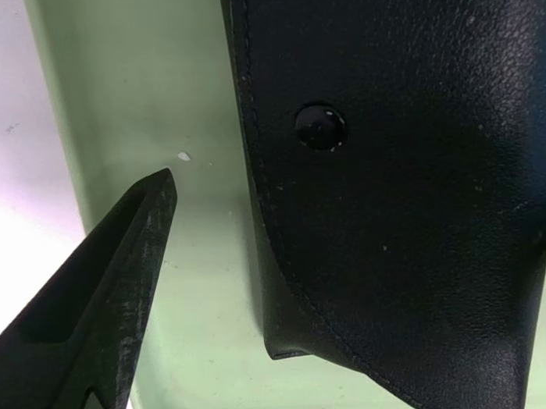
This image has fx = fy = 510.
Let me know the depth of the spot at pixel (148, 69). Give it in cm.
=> 12.2cm.
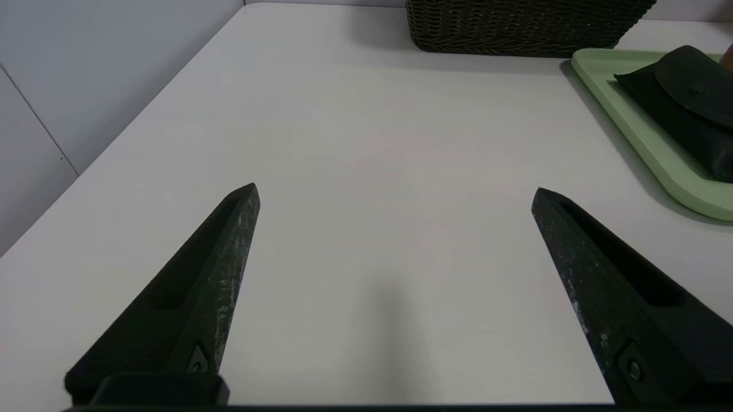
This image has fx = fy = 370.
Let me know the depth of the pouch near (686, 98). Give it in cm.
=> 30.4cm.
